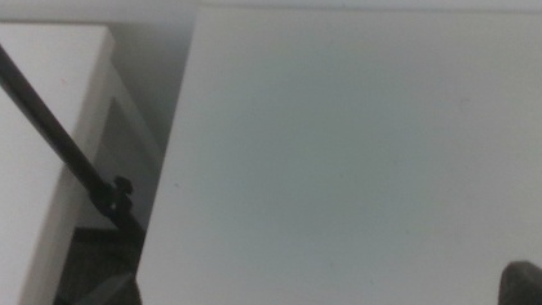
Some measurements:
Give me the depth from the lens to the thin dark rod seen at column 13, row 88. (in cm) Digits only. 47.9
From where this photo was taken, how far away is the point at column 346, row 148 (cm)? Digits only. 55.3
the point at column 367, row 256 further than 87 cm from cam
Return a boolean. false
